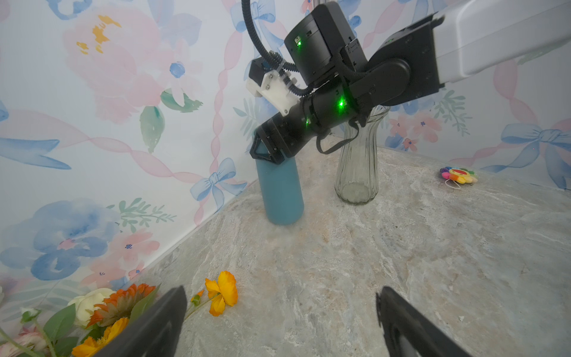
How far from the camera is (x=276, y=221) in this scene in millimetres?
484

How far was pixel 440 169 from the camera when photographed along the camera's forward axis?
1.690 ft

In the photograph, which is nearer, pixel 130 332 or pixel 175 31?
pixel 130 332

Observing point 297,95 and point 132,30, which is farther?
point 132,30

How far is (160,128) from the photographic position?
431mm

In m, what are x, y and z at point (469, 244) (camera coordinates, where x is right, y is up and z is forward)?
(0.358, -0.108, 0.376)

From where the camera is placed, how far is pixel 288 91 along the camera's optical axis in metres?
0.31

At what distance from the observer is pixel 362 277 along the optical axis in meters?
0.37

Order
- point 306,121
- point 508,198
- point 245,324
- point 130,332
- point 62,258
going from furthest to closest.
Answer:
point 508,198, point 62,258, point 245,324, point 306,121, point 130,332

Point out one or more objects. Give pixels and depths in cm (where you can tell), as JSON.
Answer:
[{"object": "blue vase", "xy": [279, 191], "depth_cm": 42.4}, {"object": "glass vase", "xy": [358, 161]}]

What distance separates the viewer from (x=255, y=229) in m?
0.50

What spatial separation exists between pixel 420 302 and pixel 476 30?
1.131 ft

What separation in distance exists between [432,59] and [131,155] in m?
0.50

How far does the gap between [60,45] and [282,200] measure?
434 millimetres

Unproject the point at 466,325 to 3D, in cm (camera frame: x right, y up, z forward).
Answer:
(27.5, -19.5, 29.3)

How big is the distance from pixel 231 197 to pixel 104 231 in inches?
11.86

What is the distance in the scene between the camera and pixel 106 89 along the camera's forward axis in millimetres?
353

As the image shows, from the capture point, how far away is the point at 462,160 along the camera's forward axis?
0.59 m
